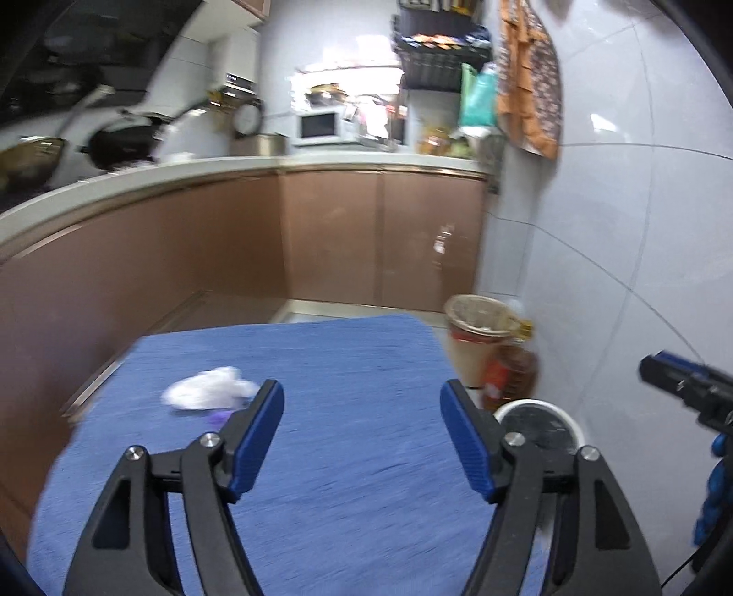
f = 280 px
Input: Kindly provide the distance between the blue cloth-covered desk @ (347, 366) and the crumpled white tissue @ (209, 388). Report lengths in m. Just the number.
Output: 0.199
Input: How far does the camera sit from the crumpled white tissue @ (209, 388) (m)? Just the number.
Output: 0.304
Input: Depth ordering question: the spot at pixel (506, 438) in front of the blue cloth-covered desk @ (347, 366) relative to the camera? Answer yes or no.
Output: Yes.
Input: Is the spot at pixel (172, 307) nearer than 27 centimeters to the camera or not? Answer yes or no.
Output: No.
